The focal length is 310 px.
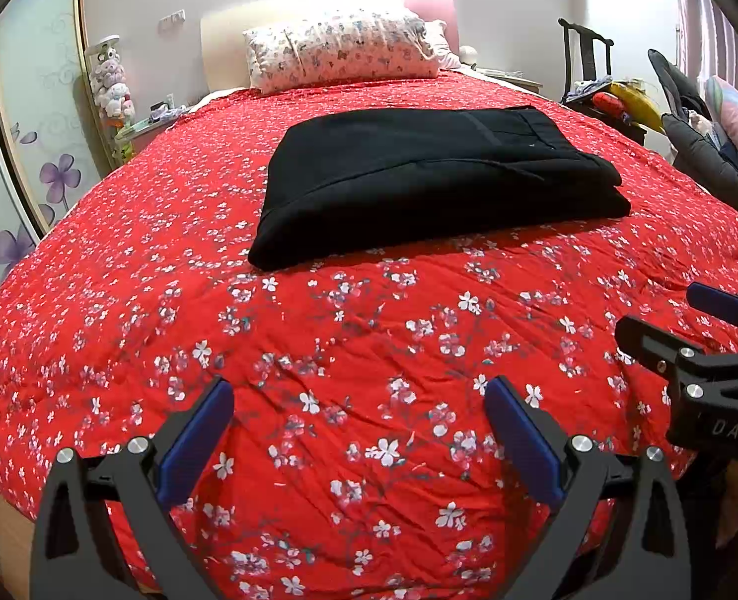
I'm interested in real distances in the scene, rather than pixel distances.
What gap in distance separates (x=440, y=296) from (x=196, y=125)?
3.127 feet

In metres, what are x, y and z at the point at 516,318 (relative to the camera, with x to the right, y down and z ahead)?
(0.072, 0.009, 0.138)

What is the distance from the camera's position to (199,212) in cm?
27.6

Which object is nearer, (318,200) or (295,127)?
(318,200)

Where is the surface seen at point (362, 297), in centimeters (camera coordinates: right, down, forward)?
(-0.3, -0.1, 15.0)

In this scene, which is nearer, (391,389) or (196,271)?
(391,389)

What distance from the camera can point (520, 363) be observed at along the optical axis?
0.403 feet

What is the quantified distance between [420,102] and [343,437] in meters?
0.72

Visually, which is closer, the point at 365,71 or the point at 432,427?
the point at 432,427

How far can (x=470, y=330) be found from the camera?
0.14 meters

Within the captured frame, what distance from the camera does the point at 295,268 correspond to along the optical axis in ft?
0.55

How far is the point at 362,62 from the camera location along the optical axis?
875 millimetres

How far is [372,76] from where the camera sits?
0.93 m

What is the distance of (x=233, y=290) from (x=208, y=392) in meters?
0.07

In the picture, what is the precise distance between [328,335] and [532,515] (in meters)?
0.12

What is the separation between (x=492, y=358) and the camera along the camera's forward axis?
126mm

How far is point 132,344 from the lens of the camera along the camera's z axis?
136 mm

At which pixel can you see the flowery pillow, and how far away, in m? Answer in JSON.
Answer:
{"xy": [342, 50], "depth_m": 0.831}
